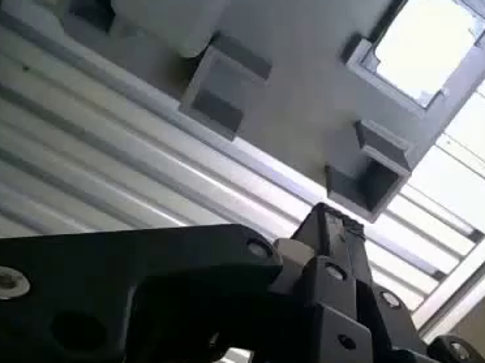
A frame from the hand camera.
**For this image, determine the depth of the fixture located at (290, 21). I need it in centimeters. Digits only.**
27.9

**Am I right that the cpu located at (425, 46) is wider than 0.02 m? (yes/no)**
Yes.

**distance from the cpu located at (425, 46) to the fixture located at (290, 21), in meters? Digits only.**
0.074

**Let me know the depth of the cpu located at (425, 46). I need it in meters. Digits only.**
0.273

